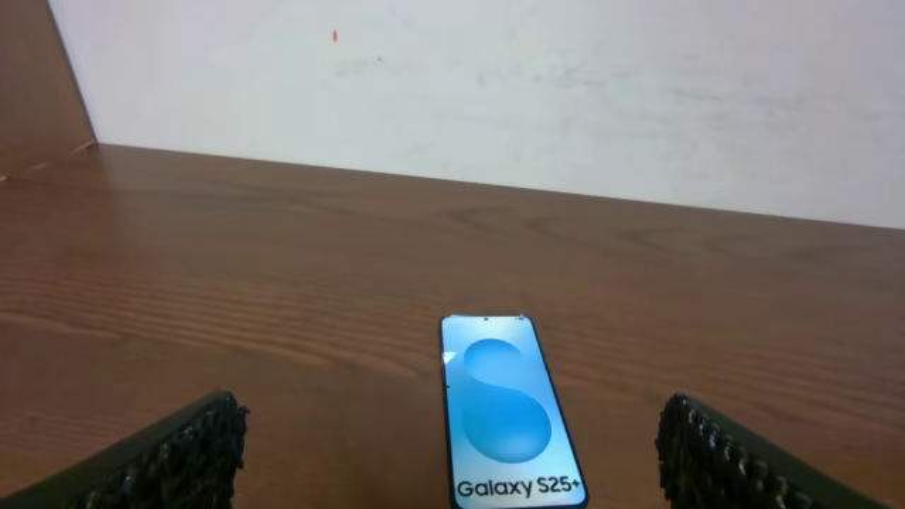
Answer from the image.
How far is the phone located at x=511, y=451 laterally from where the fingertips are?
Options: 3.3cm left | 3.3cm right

3.3cm right

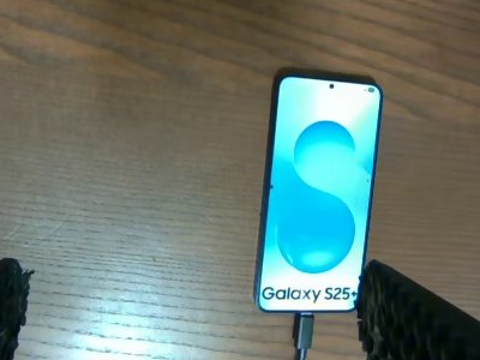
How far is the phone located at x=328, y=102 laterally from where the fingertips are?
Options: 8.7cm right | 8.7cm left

8.7cm right

